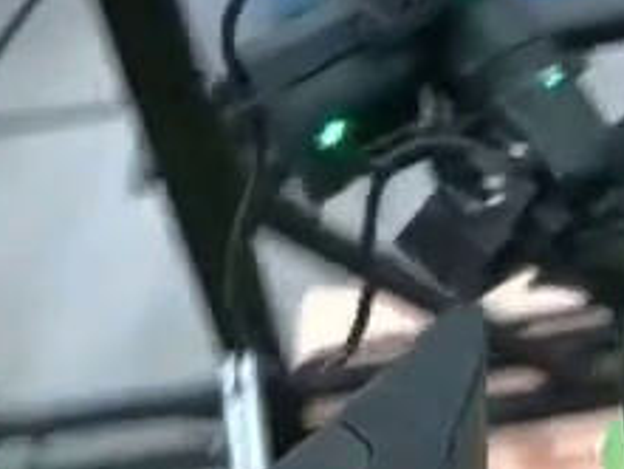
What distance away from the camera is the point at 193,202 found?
1.798ft

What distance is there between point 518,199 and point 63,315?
207.3 cm

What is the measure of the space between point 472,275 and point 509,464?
27.5 cm

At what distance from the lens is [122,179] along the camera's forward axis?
109.62 inches

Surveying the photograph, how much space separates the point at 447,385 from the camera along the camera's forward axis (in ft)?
0.27

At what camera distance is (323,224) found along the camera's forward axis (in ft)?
1.86

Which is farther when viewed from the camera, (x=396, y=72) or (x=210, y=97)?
(x=210, y=97)

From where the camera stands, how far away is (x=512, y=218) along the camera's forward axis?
1.242 ft

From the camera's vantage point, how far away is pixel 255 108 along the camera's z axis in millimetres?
410

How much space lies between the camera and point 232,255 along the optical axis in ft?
1.87

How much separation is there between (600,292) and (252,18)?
19.8 cm

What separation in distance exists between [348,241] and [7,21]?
375.4cm

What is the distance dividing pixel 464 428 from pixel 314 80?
1.094 feet

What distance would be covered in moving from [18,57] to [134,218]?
1.39 m

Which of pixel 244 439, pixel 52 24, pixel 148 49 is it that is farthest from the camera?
pixel 52 24

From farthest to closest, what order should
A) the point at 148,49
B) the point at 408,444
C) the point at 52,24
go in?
the point at 52,24, the point at 148,49, the point at 408,444

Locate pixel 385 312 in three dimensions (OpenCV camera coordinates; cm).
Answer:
(6.5, 6.6, 78.5)

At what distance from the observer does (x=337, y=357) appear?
0.75 meters

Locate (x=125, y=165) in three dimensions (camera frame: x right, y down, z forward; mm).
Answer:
(-535, -209, 2842)

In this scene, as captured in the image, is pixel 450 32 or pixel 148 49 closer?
pixel 450 32

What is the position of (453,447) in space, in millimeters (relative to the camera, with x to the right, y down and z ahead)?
(11, 17, 72)

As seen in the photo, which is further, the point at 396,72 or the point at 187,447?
the point at 187,447

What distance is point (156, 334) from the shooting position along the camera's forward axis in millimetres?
2186
